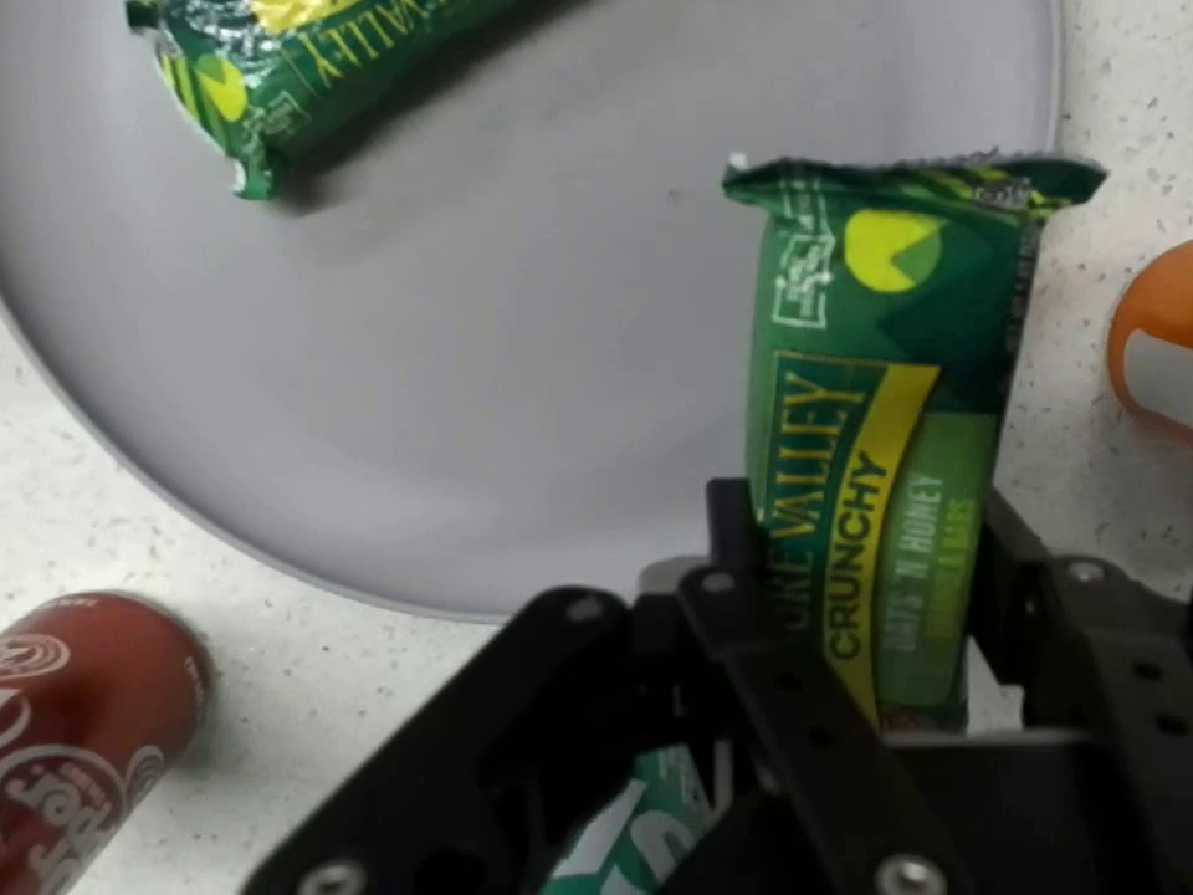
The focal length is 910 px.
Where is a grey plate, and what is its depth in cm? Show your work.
Location: (408, 374)
Edge pixels: (487, 60), (487, 615)
Size in pixels = 615 - 60 = 555 px
True size ~ 14.5 cm
Distance = focal length * true size / size in pixels = 910 * 14.5 / 555 = 23.8 cm
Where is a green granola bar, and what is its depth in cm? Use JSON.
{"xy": [905, 240], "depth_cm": 12.6}
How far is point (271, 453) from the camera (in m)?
0.243
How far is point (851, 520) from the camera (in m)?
0.139
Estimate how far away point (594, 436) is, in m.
0.249
